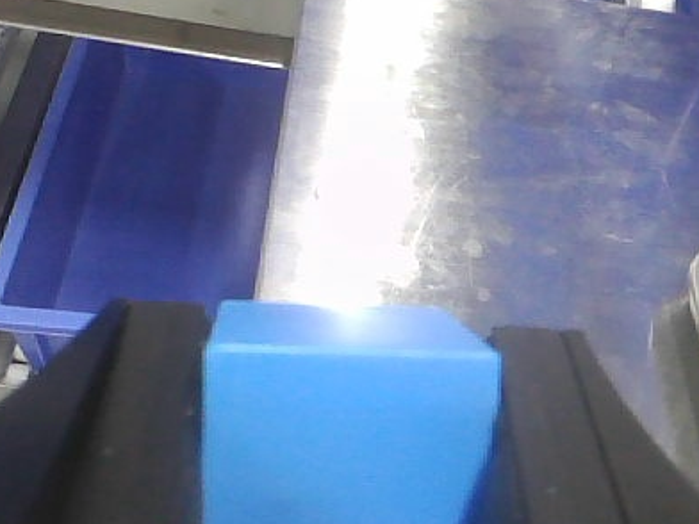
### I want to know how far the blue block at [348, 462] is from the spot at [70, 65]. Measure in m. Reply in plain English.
I get 0.880 m.

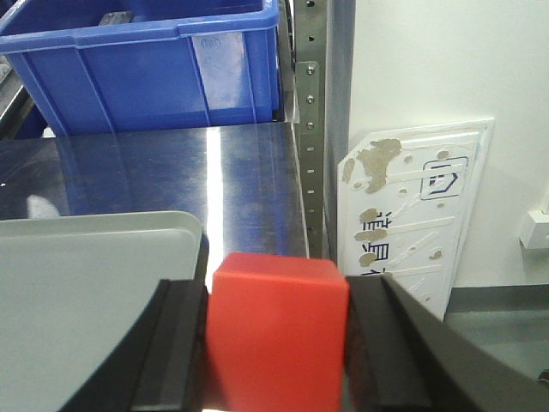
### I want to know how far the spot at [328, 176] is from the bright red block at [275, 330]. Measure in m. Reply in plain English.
I get 0.871 m.

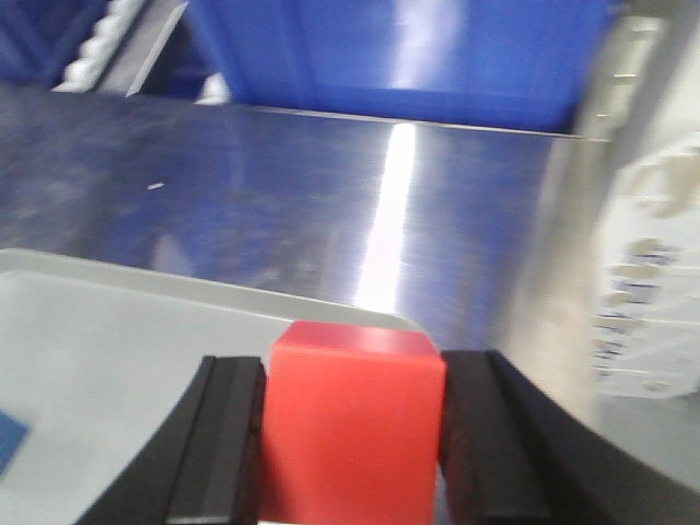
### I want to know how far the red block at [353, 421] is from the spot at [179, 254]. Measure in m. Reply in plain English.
I get 0.365 m.

